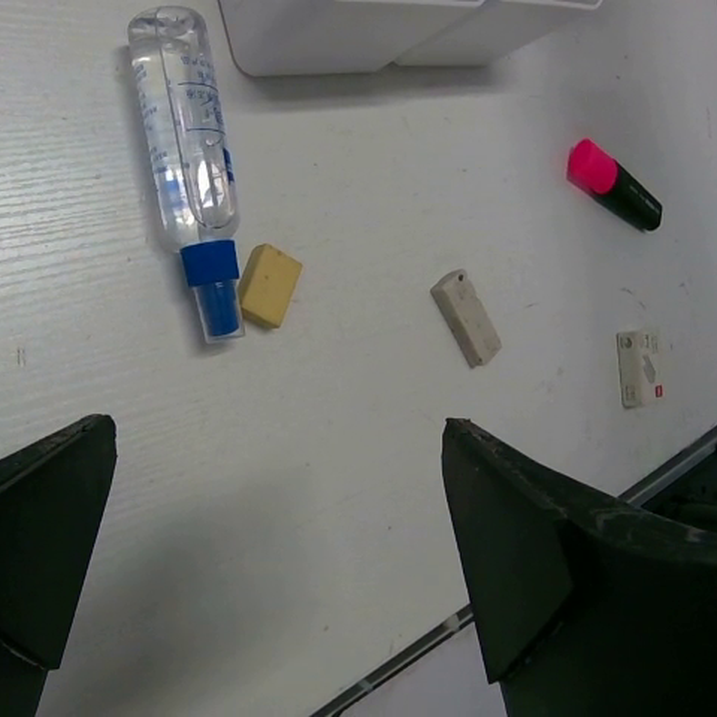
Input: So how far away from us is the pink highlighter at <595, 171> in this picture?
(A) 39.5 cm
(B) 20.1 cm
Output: A
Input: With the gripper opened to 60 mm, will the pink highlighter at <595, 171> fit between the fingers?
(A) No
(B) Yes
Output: B
